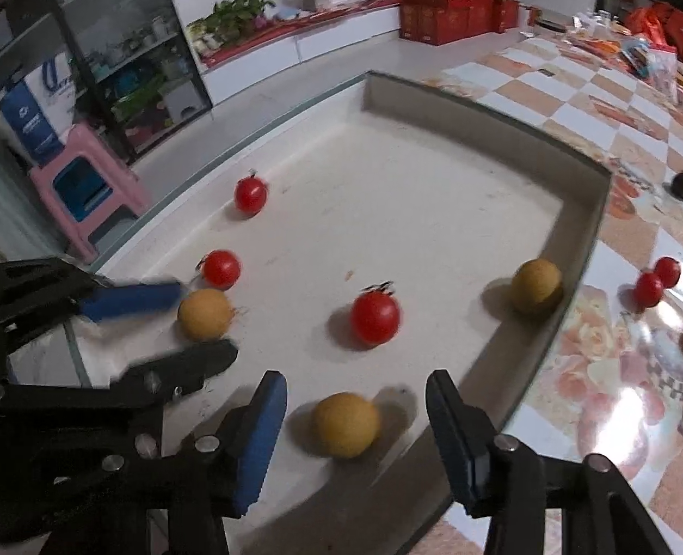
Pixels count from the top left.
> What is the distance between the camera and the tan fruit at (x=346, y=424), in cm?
about 10.8cm
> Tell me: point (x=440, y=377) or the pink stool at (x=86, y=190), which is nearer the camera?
point (x=440, y=377)
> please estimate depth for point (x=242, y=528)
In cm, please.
about 10.6cm
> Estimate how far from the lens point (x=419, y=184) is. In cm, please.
about 20.3cm
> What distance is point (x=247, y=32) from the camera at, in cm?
about 138.7cm
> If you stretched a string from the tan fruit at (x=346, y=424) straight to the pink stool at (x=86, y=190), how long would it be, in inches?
about 58.0in
